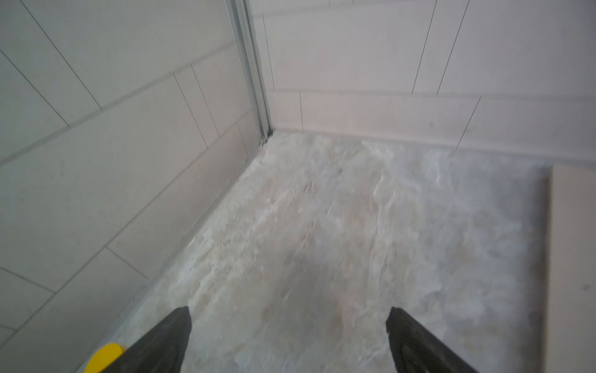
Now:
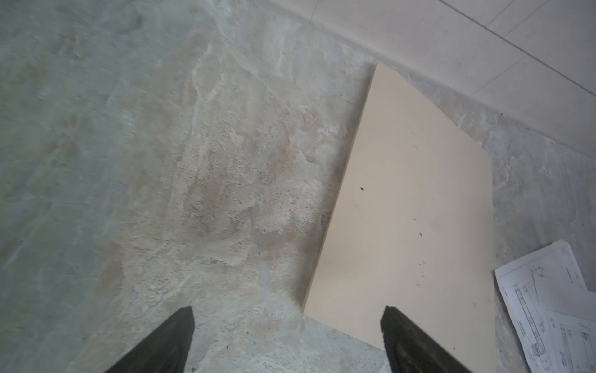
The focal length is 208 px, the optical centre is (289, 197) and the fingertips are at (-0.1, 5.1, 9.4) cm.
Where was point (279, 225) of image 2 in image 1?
[473, 314]
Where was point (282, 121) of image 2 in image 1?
[452, 221]
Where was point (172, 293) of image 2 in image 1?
[379, 352]
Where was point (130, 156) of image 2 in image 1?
[341, 245]
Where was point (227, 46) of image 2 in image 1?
[394, 175]
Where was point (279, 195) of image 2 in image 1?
[465, 284]
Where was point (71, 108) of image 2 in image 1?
[310, 218]
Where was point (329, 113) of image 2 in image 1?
[503, 212]
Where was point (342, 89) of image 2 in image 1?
[512, 191]
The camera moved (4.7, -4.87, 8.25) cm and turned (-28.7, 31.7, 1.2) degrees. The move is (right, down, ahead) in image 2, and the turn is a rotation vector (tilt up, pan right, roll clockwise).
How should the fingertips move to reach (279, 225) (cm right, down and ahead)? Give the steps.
Match in image 1: (473, 314)
Lens distortion: small, but non-square pixels can throw off triangulation
Depth by eye ≈ 19.7 cm
Right of the camera ≈ -0.9 cm
Down from the camera ≈ 2.5 cm
From the fingertips = (right, down, depth) - fingertips = (-0.9, 2.5, 19.7) - (-0.1, 5.1, 9.4) = (-0.8, -2.6, 10.3) cm
Would closing now pinch that exact spot? no
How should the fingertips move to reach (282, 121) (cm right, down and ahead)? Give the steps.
Match in image 1: (452, 221)
Lens distortion: small
With the camera's turn undone = (452, 221) rotated by (28.7, -31.7, -1.2) degrees = (315, 115)
Parallax in x = 315 - 282 = 33 px
Pixels from centre = 315 - 289 = 26 px
Depth = (focal length * move right - pixels from centre * move ahead) / parallax = (208 * 4.7 - 26 * 8.25) / 33 = (977.6 - 214.5) / 33 = 763.1 / 33 = 23.1 cm
Right of the camera ≈ -0.7 cm
Down from the camera ≈ -7.9 cm
From the fingertips = (right, down, depth) - fingertips = (-0.7, -7.9, 23.1) - (-0.1, 5.1, 9.4) = (-0.6, -13.0, 13.7) cm
Would closing now pinch that exact spot? no
